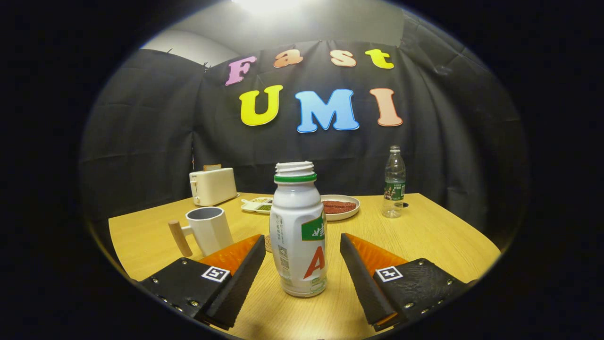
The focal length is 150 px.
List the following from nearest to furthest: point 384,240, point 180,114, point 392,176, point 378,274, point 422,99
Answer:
point 378,274 → point 384,240 → point 392,176 → point 422,99 → point 180,114

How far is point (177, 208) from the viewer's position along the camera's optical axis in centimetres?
48.8

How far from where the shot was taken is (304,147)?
2.788 feet

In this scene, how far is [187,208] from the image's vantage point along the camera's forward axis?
503mm

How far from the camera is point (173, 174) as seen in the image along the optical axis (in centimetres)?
83.8

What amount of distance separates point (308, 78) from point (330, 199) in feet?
2.769

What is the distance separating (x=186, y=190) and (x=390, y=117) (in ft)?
4.983

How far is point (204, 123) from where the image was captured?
37.66 inches

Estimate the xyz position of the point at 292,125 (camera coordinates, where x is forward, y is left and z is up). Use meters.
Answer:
(0.847, 0.072, 0.332)

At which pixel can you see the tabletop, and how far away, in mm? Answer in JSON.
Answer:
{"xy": [424, 235], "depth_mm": 257}

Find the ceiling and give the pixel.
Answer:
(269, 7)

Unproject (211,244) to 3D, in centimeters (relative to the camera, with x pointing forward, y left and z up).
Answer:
(19.7, 15.5, -12.9)

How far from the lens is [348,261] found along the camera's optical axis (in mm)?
113

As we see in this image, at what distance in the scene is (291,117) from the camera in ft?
2.769

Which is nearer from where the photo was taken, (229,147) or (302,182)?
(302,182)

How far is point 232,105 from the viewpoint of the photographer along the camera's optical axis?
2.975 ft

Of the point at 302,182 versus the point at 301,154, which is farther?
the point at 301,154

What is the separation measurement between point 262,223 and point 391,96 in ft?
3.321

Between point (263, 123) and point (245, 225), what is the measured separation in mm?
727
